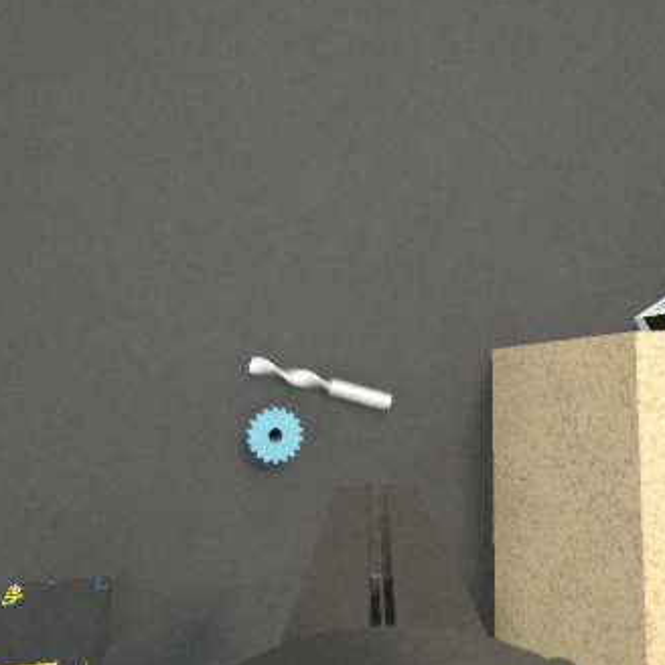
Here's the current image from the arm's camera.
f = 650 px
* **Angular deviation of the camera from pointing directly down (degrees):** 9 degrees
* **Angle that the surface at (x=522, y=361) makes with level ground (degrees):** 90 degrees
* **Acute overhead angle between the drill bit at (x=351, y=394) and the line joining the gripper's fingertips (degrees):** 18 degrees
